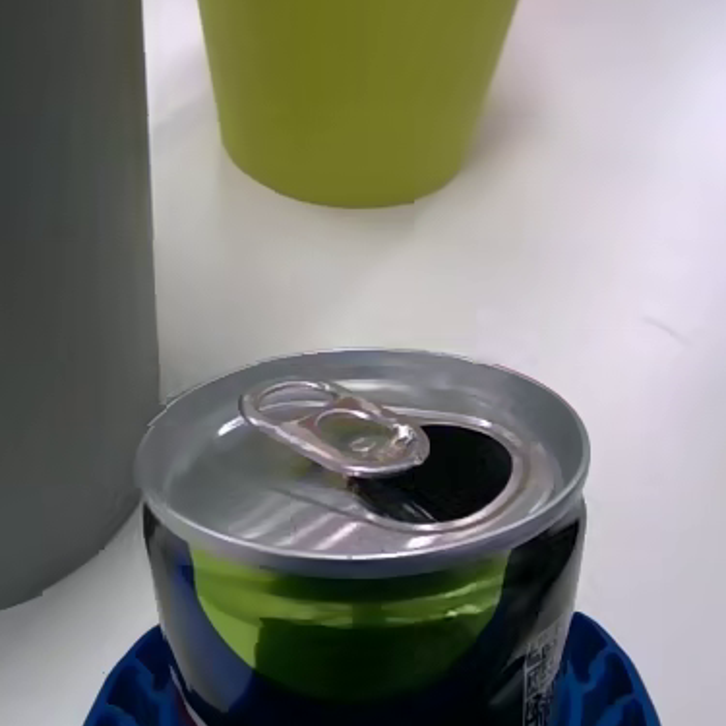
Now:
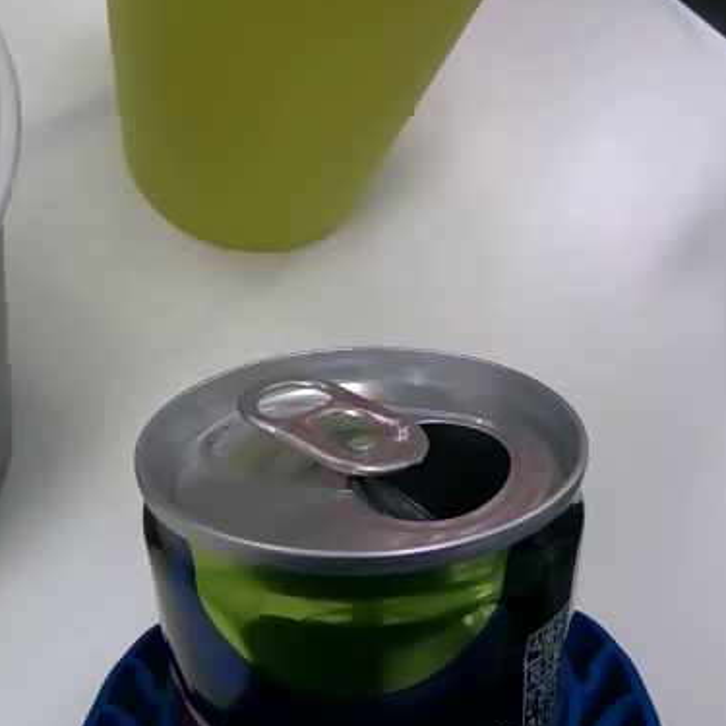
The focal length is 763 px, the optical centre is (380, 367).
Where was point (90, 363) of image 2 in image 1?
[226, 329]
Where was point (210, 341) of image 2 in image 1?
[348, 294]
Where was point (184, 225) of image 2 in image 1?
[297, 193]
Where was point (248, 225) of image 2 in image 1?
[365, 171]
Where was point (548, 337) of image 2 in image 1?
[711, 243]
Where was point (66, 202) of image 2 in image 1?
[174, 195]
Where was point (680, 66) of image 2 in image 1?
out of view
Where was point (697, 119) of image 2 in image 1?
out of view
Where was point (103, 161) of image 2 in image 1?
[203, 157]
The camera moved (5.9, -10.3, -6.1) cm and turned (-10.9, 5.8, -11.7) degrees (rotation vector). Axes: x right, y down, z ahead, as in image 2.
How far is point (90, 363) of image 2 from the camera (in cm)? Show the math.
Match in image 1: (226, 329)
Lens distortion: small
Corrected for the turn = (226, 329) rotated by (10.9, -5.8, 11.7) degrees = (165, 137)
Parallax in y = 137 − 363 = -226 px
Pixels from centre = 137 − 367 = -230 px
Depth = (focal length × move down − pixels from centre × move ahead) / parallax = (763 × (-10.3) − (-230) × (-6.1)) / (-226) = (-7858.9 − 1403) / (-226) = -9261.9 / (-226) = 41.0 cm
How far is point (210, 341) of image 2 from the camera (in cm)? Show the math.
Match in image 1: (348, 294)
Lens distortion: small
Corrected for the turn = (348, 294) rotated by (10.9, -5.8, 11.7) degrees = (299, 129)
Parallax in y = 129 − 341 = -212 px
Pixels from centre = 129 − 367 = -238 px
Depth = (focal length × move down − pixels from centre × move ahead) / parallax = (763 × (-10.3) − (-238) × (-6.1)) / (-212) = (-7858.9 − 1451.8) / (-212) = -9310.7 / (-212) = 43.9 cm
